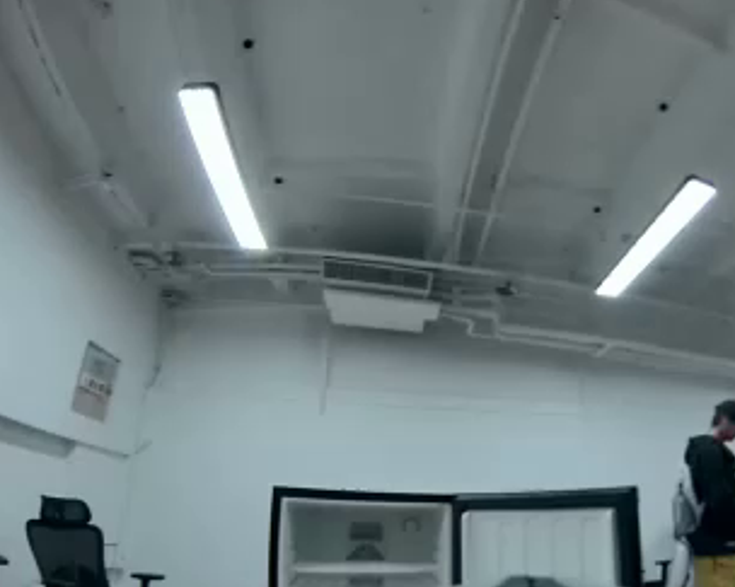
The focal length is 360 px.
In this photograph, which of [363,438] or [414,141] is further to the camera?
[363,438]

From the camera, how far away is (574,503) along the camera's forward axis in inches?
19.01

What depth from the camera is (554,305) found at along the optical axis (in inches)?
127.35

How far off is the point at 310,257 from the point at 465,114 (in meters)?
1.80

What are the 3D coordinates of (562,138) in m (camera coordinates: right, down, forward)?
(1.237, -1.151, 2.322)

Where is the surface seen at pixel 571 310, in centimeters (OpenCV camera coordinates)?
(194.3, 8.5, 320.5)

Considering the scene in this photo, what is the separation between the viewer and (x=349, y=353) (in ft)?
11.28

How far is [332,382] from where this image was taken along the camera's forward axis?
3.30 m

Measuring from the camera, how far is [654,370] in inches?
121.40

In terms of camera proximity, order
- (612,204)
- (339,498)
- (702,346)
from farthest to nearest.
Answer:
(702,346)
(612,204)
(339,498)

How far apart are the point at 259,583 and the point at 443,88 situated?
3.76 metres

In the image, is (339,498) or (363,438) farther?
(363,438)

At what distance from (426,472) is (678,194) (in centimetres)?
273.7

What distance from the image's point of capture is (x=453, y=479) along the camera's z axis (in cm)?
275.1

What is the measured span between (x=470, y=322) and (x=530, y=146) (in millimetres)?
1483

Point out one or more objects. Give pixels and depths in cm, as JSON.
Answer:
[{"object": "white shelf", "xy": [361, 568], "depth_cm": 79.8}]

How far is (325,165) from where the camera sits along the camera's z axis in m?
2.82

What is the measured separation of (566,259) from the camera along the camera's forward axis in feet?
10.55
